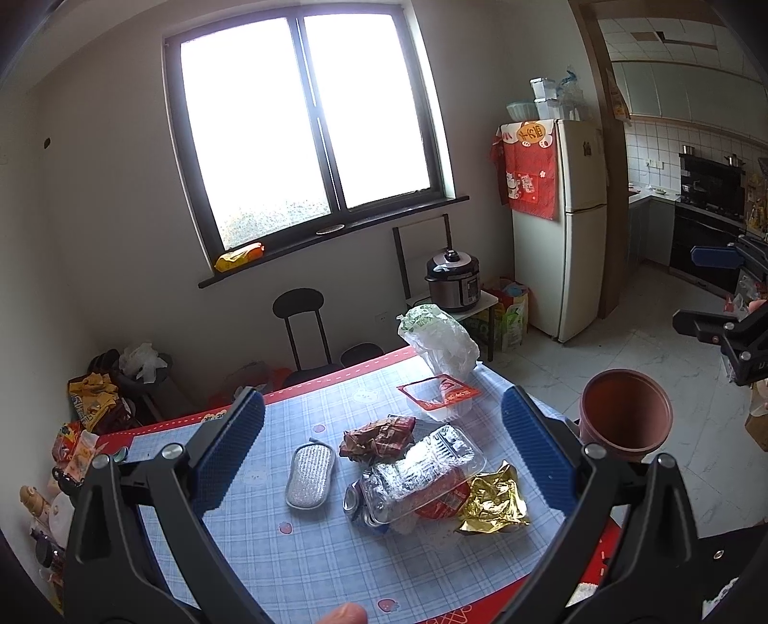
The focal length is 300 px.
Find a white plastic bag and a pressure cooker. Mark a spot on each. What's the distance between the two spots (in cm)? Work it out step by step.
White plastic bag: at (439, 343), depth ≈ 63.5 cm
Pressure cooker: at (452, 281), depth ≈ 139.8 cm
Offset across the image ≈ 29.3 cm
Depth offset = 139.8 - 63.5 = 76.3 cm
Total distance = √(offset across the image² + depth offset²) = √(29.3² + 76.3²) = 81.7 cm
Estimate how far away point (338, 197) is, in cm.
150.6
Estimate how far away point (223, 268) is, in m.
1.254
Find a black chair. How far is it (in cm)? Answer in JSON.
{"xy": [298, 303], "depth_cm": 130.2}
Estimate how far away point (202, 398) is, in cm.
138.9
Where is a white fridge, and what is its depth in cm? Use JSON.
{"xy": [556, 225], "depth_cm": 140.3}
